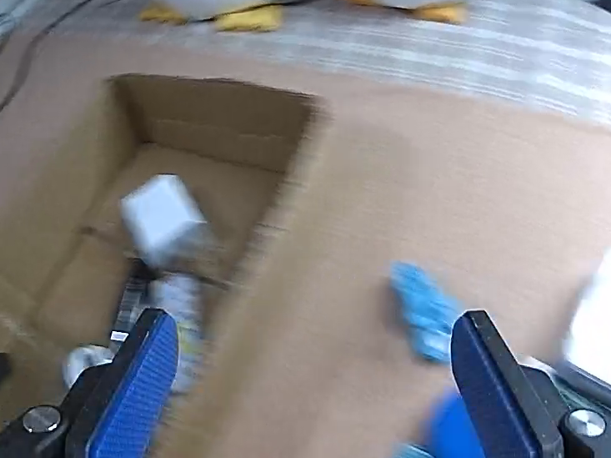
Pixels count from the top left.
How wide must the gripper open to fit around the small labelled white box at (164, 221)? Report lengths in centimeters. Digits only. 4.1
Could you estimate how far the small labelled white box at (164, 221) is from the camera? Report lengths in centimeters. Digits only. 27.7
